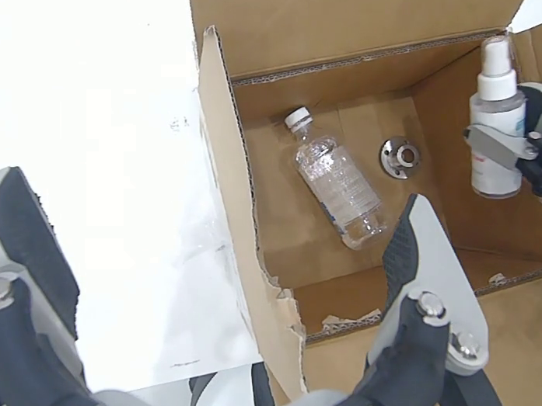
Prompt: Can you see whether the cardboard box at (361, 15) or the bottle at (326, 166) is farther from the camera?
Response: the bottle

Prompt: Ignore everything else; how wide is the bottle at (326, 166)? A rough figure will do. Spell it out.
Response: six centimetres

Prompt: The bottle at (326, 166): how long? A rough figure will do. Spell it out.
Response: eighteen centimetres

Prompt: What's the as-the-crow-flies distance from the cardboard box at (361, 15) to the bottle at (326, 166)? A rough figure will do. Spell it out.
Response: eighteen centimetres

